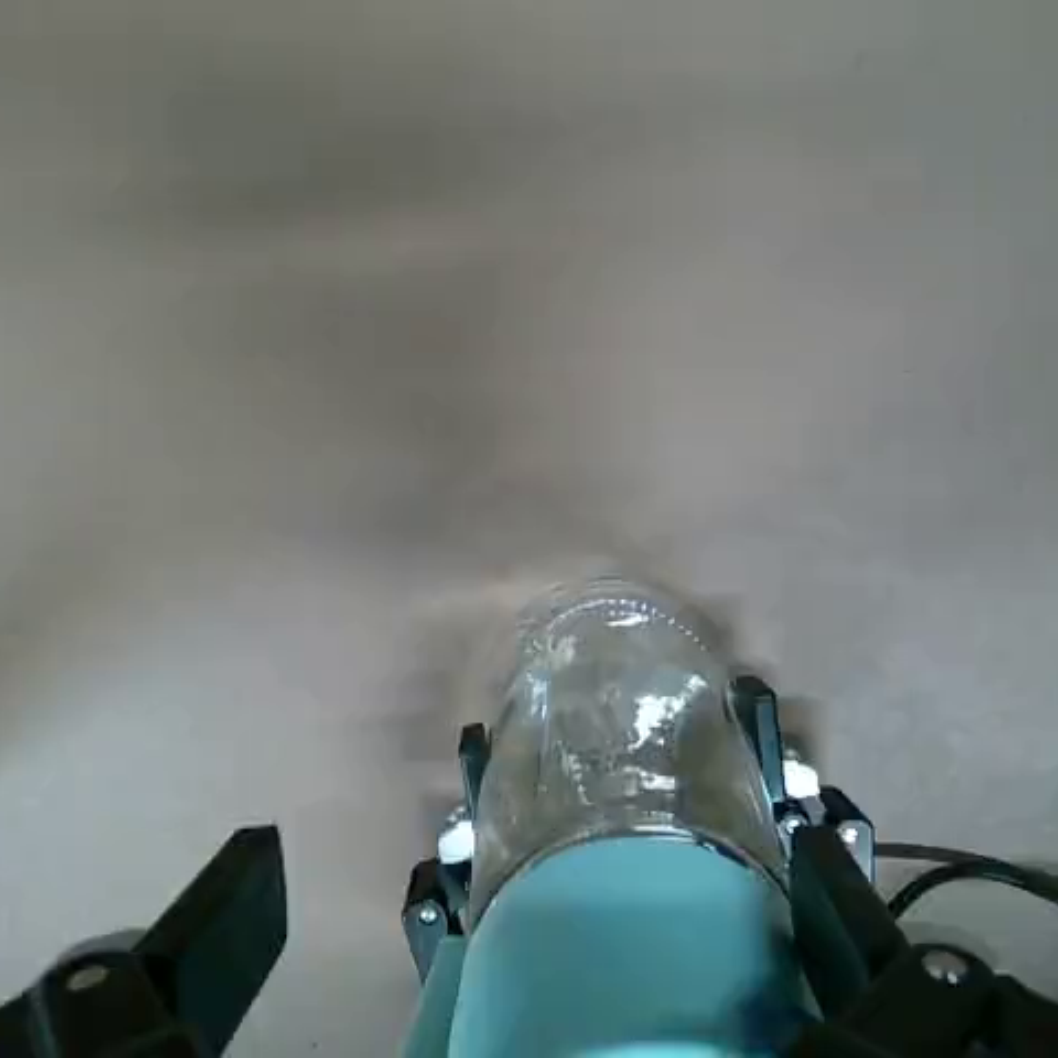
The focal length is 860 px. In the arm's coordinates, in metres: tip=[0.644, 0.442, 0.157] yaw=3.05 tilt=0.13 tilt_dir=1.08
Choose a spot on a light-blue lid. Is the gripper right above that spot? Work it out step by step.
Light-blue lid: at (620, 951)
Spot straight below the gripper: (581, 618)
Error right in the picture ~ 0.015 m
Error up in the picture ~ -0.008 m
Picture right, in the arm's axes = (cos(yaw), sin(yaw)) = (cos(3.05), sin(3.05)) = (-0.996, 0.091)
Picture up, in the arm's axes = (-sin(yaw), cos(yaw)) = (-0.091, -0.996)
Move = error right * picture right + error up * picture up = 0.015 * (-0.996, 0.091) + (-0.008) * (-0.091, -0.996) = (-0.014, 0.009) m
Goal = tip + move = (0.644, 0.442) + (-0.014, 0.009) = (0.630, 0.451) m
Length of the move = sqrt((-0.014)**2 + 0.009**2) = 0.017 m
Lined up (within 0.02 m)? 0.017 < 0.02, so yes
